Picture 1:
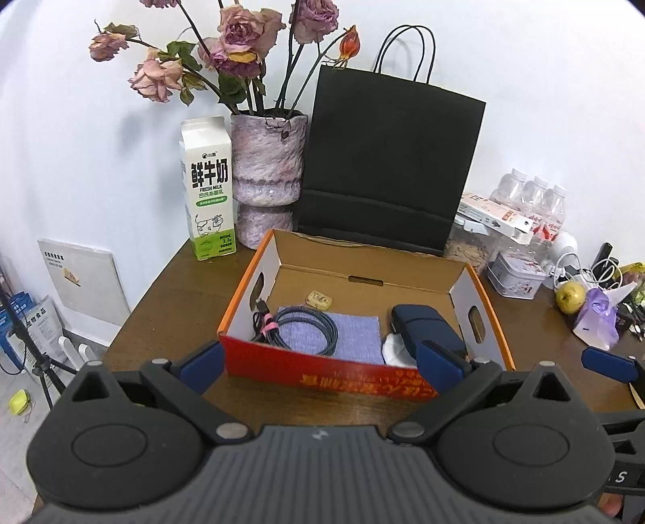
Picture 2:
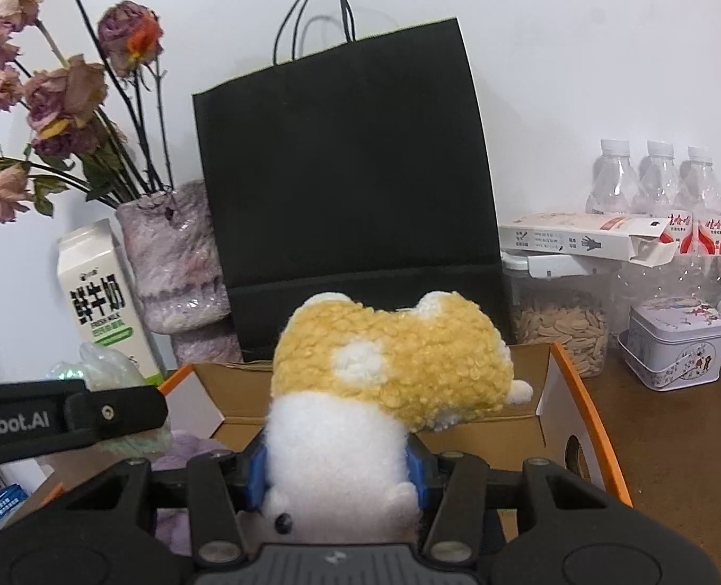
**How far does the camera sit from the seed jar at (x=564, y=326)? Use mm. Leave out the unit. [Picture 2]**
322

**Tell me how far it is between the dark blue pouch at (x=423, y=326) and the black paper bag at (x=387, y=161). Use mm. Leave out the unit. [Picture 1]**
247

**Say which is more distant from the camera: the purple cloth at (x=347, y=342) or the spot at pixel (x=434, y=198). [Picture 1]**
spot at pixel (x=434, y=198)

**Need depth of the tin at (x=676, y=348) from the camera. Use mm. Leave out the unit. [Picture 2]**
269

